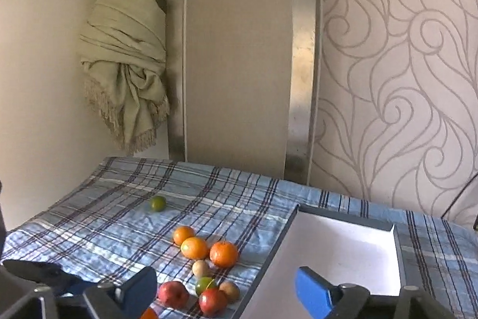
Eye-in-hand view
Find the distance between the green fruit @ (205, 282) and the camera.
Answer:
around 33 cm
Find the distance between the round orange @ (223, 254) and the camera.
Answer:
around 38 cm
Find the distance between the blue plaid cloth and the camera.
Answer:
around 45 cm
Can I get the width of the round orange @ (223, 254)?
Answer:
around 4 cm
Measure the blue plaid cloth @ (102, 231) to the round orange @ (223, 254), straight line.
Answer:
around 22 cm
